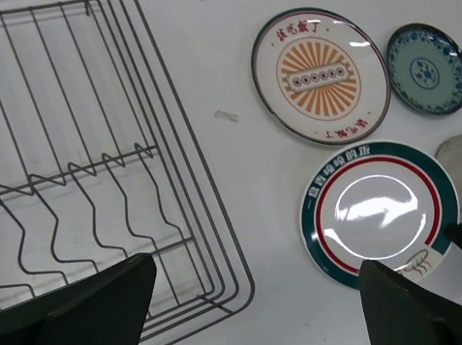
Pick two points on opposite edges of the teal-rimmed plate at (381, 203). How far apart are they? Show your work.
Actual size ≈ 17.9 cm
Edges: (301, 223), (457, 202)
Apparent size = √((457 − 301)² + (223 − 202)²) = 157 px
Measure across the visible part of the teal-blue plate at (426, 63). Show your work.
Actual size ≈ 14.6 cm
Edges: (419, 23), (438, 114)
Apparent size = √((438 − 419)² + (114 − 23)²) = 93 px
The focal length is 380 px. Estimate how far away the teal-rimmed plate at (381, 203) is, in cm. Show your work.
Depth = focal length × actual size ÷ apparent size = 380 × 17.9 ÷ 157 = 43.3 cm
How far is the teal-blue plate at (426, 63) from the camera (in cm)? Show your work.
Depth = focal length × actual size ÷ apparent size = 380 × 14.6 ÷ 93 = 59.7 cm
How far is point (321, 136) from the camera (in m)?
0.50
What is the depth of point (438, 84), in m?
0.58
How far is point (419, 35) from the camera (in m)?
0.58
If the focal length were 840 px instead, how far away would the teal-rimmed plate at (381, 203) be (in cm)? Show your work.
Depth = focal length × actual size ÷ apparent size = 840 × 17.9 ÷ 157 = 95.8 cm
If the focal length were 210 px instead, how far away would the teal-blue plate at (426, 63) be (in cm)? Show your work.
Depth = focal length × actual size ÷ apparent size = 210 × 14.6 ÷ 93 = 33.0 cm
